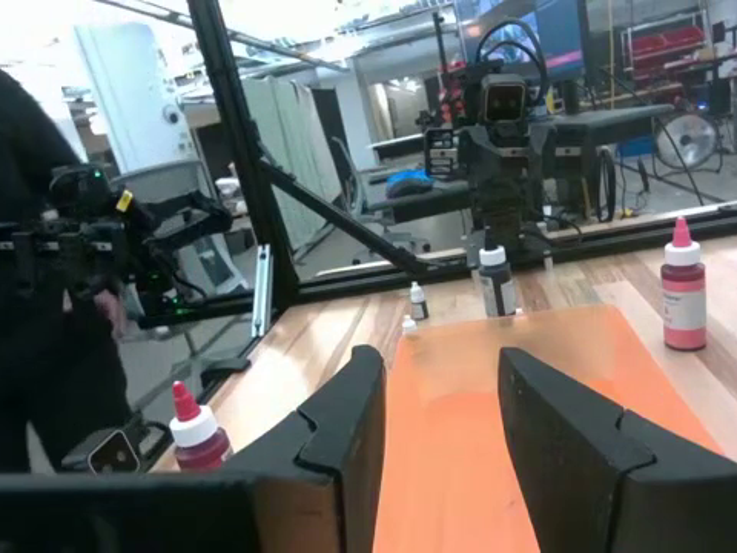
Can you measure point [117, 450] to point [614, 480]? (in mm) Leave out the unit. 464
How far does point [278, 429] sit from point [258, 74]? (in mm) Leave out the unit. 5035
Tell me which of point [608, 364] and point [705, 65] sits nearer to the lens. point [608, 364]
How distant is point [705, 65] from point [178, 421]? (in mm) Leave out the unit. 5161
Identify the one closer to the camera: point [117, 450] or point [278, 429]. point [278, 429]
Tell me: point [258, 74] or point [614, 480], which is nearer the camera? point [614, 480]
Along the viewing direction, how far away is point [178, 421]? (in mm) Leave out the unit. 328
